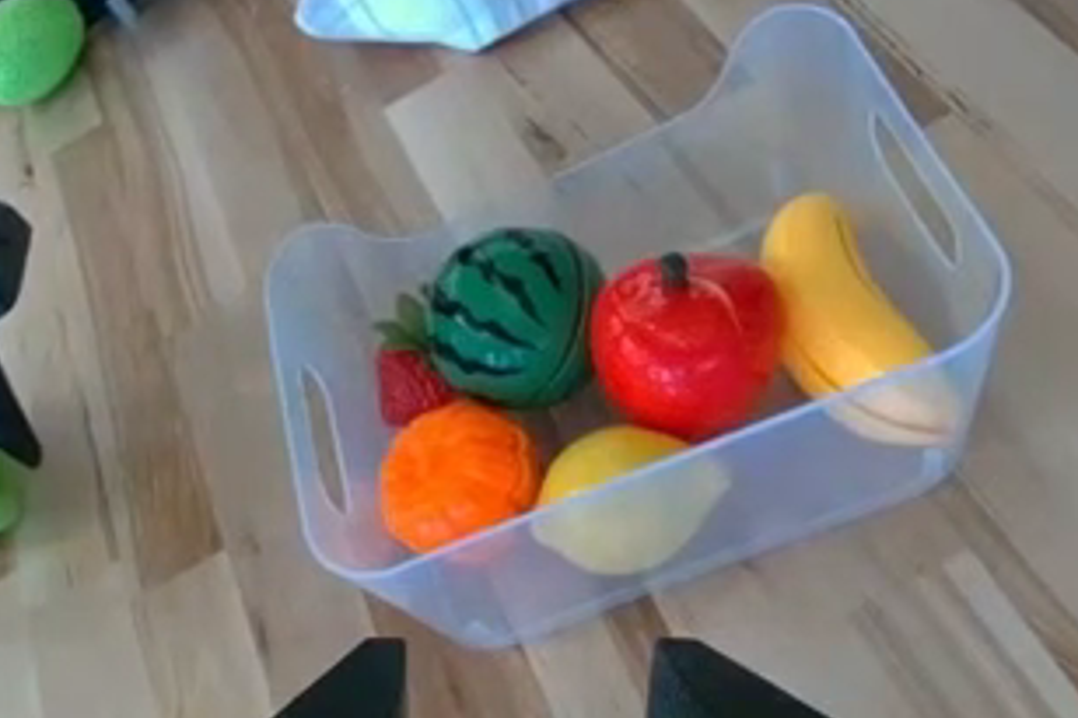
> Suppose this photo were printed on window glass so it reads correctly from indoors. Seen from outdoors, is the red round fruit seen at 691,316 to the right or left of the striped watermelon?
Left.
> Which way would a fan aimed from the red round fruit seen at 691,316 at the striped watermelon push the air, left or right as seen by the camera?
Left.
